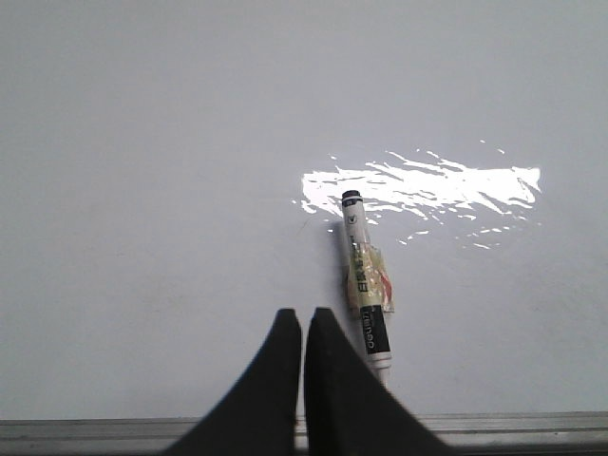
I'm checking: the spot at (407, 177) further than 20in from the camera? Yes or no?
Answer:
no
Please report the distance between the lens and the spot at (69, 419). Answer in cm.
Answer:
It's roughly 27.3cm from the lens.
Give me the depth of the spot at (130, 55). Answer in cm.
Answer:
Close to 39.3cm.
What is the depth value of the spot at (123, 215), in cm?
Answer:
About 33.1cm.
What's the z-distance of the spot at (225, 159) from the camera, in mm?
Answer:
About 358mm.
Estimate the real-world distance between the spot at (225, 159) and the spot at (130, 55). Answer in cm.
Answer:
Approximately 12.8cm.
